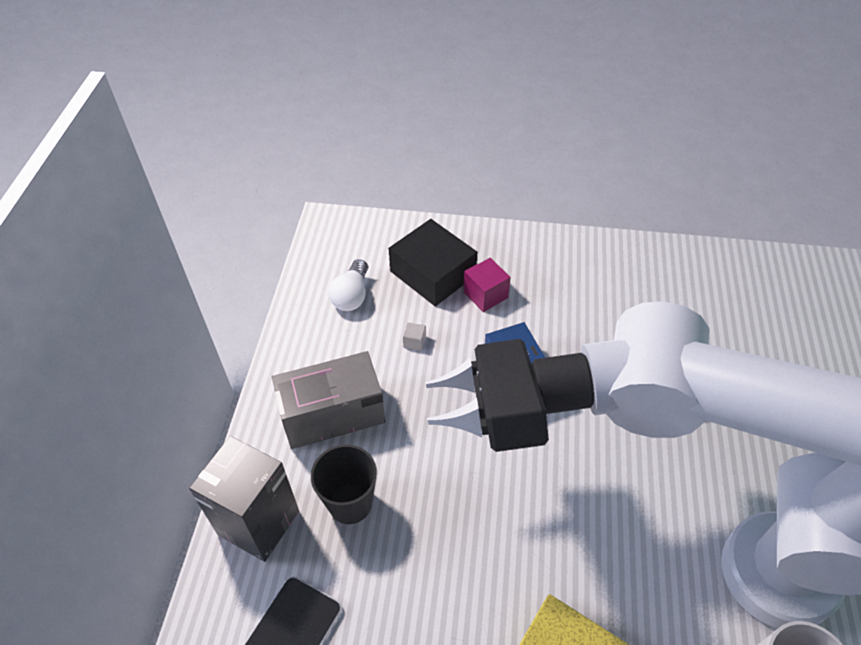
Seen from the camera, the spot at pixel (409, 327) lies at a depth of 1022 millimeters.
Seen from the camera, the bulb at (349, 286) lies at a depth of 1038 millimeters.
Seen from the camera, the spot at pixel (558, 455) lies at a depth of 930 millimeters.
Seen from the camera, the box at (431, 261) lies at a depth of 1062 millimeters.
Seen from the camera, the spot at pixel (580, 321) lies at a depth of 1061 millimeters.
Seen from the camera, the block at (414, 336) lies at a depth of 1013 millimeters.
